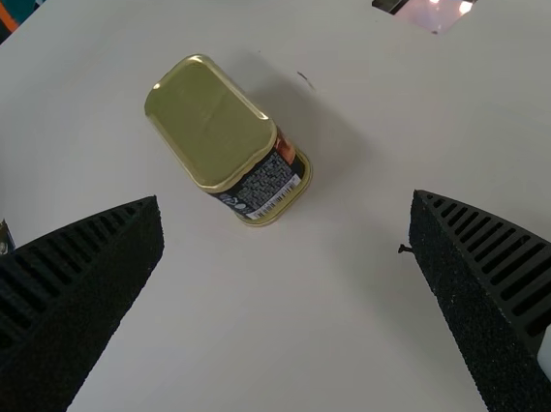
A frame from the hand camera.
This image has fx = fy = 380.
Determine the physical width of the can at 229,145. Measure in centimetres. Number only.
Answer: 4.9
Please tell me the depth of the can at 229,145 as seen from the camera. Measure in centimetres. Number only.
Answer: 19.3
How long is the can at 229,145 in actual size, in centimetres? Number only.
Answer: 10.9
